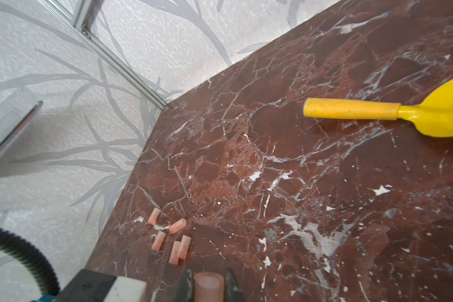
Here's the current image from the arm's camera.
The yellow toy scoop at x=415, y=110 closer than 40 centimetres to the fingertips? Yes or no? Yes
For alignment with the translucent pen cap at x=208, y=293, what lateral step should the arm take? Right 0.2 centimetres
